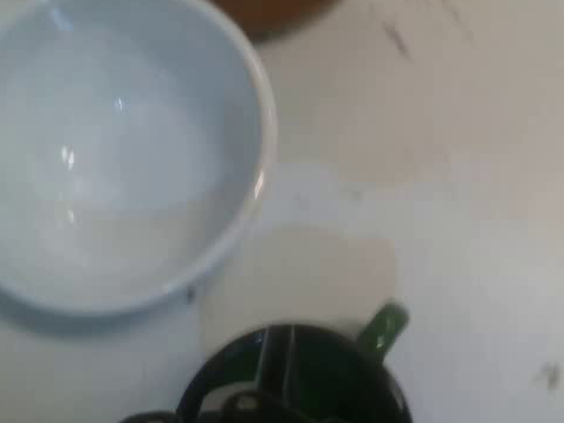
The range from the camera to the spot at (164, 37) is thirty-three centimetres.
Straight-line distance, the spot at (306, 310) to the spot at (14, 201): fourteen centimetres.
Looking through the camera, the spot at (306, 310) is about thirty-four centimetres away.
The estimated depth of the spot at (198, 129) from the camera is thirty-six centimetres.
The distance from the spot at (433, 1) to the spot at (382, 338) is eighteen centimetres.
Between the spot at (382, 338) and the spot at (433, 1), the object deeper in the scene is the spot at (433, 1).
